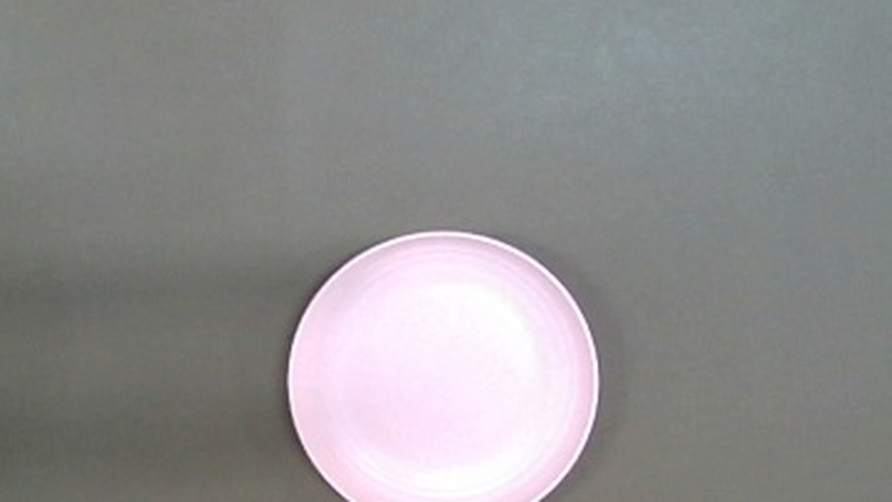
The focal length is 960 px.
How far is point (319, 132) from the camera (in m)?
0.604
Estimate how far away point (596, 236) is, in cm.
60.7
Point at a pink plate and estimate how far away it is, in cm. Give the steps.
Position in the image: (441, 352)
Endpoints: (290, 382), (596, 382)
Size in the image = 596 - 290 = 306 px
Physical size ~ 19.4 cm
Distance = focal length * physical size / size in the image = 960 * 19.4 / 306 = 60.9 cm
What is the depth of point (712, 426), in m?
0.626
